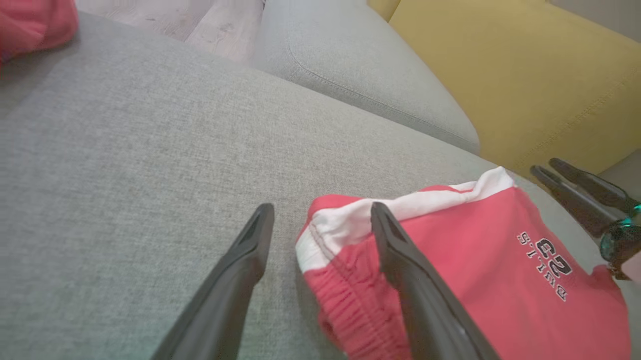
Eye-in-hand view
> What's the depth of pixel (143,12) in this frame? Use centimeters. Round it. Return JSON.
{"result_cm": 94}
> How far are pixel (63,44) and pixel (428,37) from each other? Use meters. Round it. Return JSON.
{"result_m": 1.16}
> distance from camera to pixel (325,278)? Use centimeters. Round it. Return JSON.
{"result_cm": 10}
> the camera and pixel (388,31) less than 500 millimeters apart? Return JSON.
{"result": false}
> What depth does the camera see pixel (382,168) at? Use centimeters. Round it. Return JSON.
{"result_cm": 22}
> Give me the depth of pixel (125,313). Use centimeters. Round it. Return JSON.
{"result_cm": 8}
